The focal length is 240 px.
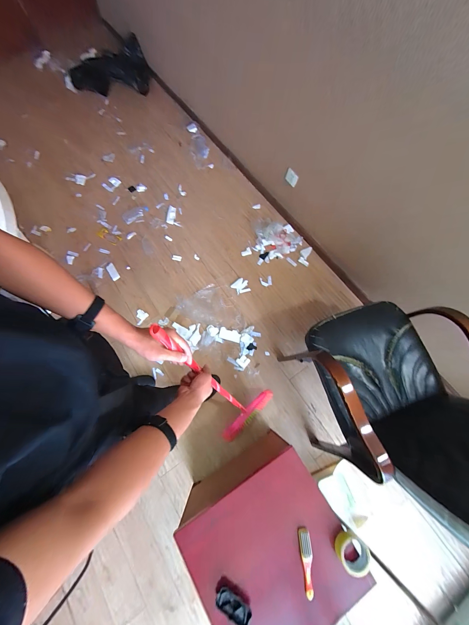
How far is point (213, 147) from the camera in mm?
1801

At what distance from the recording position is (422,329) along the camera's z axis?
1049 millimetres

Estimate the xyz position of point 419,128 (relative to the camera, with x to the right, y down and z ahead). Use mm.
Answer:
(822, -826, 1069)

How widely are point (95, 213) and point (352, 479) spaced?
2233 mm

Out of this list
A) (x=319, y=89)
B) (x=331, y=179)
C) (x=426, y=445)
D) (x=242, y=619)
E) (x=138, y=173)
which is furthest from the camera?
(x=138, y=173)

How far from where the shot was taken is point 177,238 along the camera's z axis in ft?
5.31

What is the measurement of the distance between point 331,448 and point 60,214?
2194mm

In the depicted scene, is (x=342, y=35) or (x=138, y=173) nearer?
(x=342, y=35)

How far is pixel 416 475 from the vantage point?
815 millimetres

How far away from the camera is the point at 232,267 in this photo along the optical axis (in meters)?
1.59

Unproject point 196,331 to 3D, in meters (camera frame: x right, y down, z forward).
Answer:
(-0.235, 0.106, 1.454)

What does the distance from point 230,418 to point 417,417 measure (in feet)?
2.70

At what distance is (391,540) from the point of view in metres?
1.13

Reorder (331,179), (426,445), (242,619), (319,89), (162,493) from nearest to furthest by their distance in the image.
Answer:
(242,619) < (426,445) < (319,89) < (162,493) < (331,179)

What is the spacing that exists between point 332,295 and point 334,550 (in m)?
1.16

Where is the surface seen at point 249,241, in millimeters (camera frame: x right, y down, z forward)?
(100, -494, 1621)

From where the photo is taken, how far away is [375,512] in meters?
1.18

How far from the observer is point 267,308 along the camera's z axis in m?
1.50

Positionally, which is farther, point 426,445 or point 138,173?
point 138,173

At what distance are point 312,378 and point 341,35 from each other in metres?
1.52

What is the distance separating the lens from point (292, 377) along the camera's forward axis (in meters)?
1.39

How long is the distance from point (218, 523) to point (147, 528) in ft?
1.92

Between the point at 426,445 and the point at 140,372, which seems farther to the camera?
the point at 140,372
